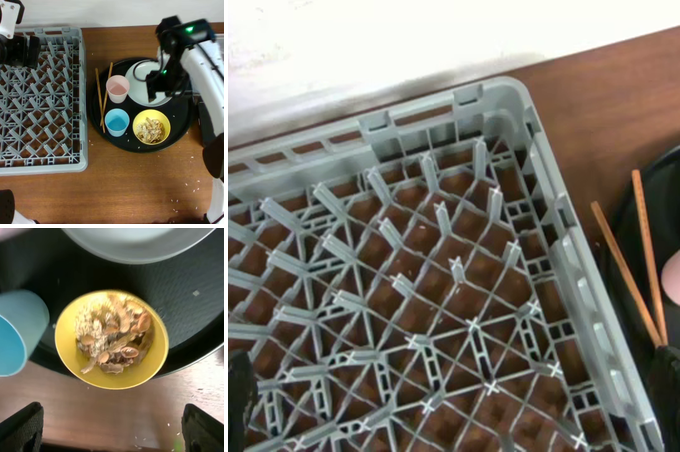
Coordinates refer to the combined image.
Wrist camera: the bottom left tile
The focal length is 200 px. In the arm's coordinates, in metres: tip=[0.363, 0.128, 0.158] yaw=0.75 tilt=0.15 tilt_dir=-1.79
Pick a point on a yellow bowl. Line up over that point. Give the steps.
Yellow bowl: pixel (122, 379)
Spot straight below the gripper: (128, 306)
Offset right in the image ≈ -0.001 m
Offset up in the image ≈ -0.085 m
Image right, in the arm's axes = (cos(yaw), sin(yaw)) = (cos(0.75), sin(0.75)) = (0.732, 0.682)
Image up, in the arm's axes = (-sin(yaw), cos(yaw)) = (-0.682, 0.732)
Move = offset right × image right + offset up × image up = -0.001 × (0.732, 0.682) + (-0.085) × (-0.682, 0.732) = (0.057, -0.063) m
New position = tip + move = (0.363, 0.128) + (0.057, -0.063) = (0.420, 0.065) m
Distance to move = √(0.057² + (-0.063)²) = 0.085 m
Lined up before the move (within 0.02 m)? 0.085 ≥ 0.02, so no
